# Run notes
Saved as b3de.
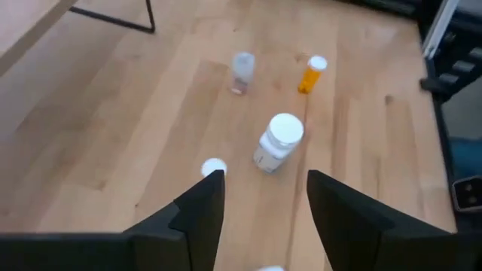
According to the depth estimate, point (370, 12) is 54 centimeters from the camera.
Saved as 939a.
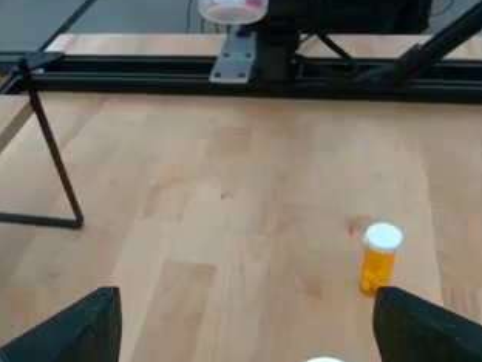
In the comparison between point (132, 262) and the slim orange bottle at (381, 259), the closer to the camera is the slim orange bottle at (381, 259).
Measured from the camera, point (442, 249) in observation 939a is 44 centimeters away.
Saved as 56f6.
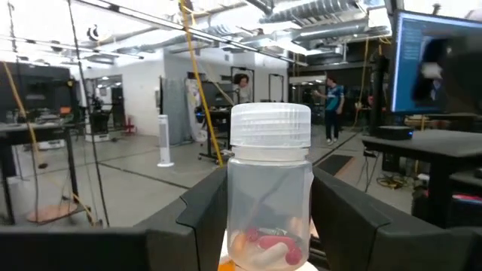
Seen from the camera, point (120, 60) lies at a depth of 545 centimeters.
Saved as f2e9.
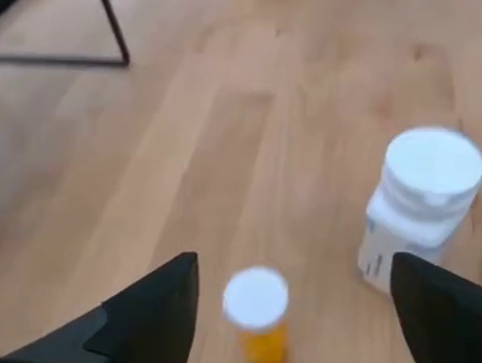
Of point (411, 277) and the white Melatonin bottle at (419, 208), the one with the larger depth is the white Melatonin bottle at (419, 208).
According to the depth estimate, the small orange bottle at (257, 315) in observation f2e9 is 16 centimeters from the camera.
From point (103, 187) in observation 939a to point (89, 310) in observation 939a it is 46 centimeters.
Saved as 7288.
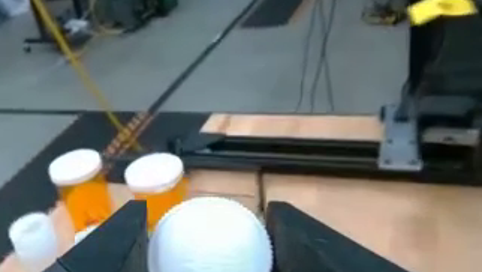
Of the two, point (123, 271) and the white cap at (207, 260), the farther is the white cap at (207, 260).
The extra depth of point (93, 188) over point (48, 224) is 6 centimeters.
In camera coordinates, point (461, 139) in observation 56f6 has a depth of 104 centimeters.
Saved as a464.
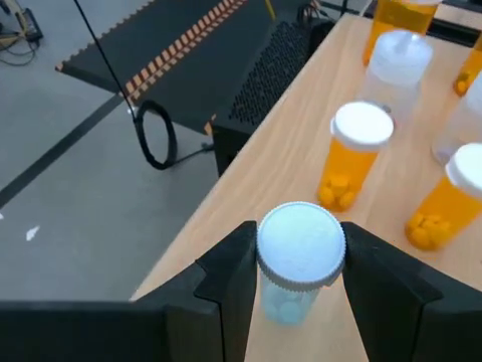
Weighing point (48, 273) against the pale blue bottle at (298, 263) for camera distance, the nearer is the pale blue bottle at (298, 263).
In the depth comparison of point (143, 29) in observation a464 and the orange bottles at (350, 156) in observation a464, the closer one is the orange bottles at (350, 156) in observation a464.
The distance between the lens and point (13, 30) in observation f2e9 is 48 centimeters.
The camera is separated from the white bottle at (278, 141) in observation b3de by 27 centimeters.
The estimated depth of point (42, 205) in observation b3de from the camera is 28 centimeters.
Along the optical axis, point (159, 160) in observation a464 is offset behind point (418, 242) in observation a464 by 127 centimeters.
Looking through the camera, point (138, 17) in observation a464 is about 215 centimeters away.
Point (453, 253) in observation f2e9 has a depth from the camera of 23 centimeters.
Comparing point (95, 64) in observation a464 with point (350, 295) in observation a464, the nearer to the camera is point (350, 295) in observation a464.
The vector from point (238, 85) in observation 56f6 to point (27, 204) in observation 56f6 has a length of 351 centimeters.
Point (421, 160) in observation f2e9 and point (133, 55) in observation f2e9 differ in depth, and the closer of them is point (421, 160) in observation f2e9.
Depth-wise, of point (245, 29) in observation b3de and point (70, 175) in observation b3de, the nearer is point (70, 175) in observation b3de.
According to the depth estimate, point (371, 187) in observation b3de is 34 centimeters from the camera.
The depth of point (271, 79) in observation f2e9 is 36 centimeters.
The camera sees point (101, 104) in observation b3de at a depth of 34 centimeters.
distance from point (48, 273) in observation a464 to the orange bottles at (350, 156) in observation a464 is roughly 131 centimeters
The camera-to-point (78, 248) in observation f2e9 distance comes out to 26 centimeters.
